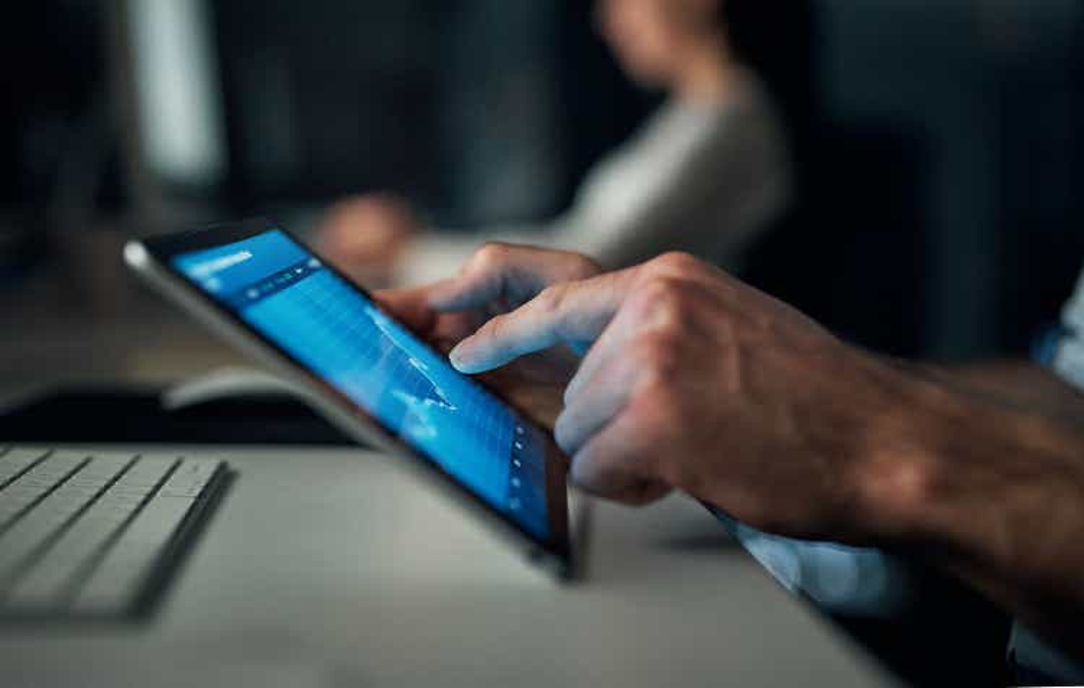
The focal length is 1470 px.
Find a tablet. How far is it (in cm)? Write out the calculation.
Position in the image: (367, 372)
Edge pixels: (159, 237), (567, 519)
Span in the image = √((567 − 159)² + (519 − 237)²) = 496 px
True span ≈ 19.0 cm
Distance from the camera = focal length × true span ÷ span in the image = 1470 × 19.0 ÷ 496 = 56.3 cm
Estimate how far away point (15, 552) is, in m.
0.526
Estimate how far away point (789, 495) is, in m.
0.561
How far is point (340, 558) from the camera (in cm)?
56.3
